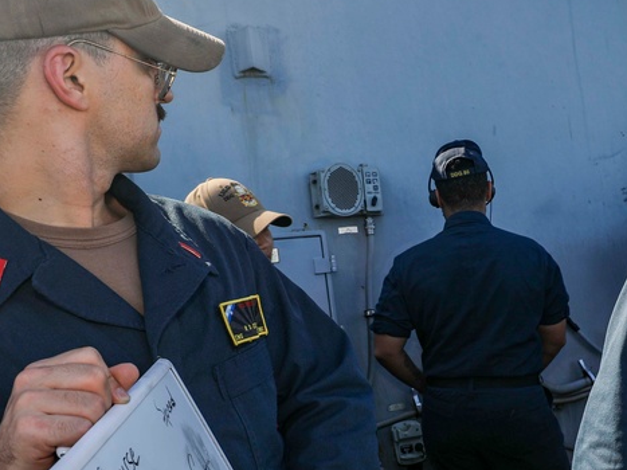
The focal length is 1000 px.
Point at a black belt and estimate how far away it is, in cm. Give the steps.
Location: (484, 382)
Endpoints: (426, 383), (540, 382)
Size in pixels = sqrt((540 - 426)^2 + (383 - 382)^2) = 114 px
Physical size ≈ 32.3 cm
Depth = focal length * physical size / size in pixels = 1000 * 32.3 / 114 = 283.3 cm
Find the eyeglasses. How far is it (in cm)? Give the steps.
Location: (159, 67)
Endpoints: (67, 39), (172, 82)
Size in pixels = sqrt((172 - 67)^2 + (82 - 39)^2) = 113 px
Physical size ≈ 15.8 cm
Depth = focal length * physical size / size in pixels = 1000 * 15.8 / 113 = 139.8 cm
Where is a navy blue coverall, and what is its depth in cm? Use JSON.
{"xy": [488, 400], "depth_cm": 280.2}
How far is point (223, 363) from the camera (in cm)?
136.5
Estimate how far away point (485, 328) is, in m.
2.814
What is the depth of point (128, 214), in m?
1.442
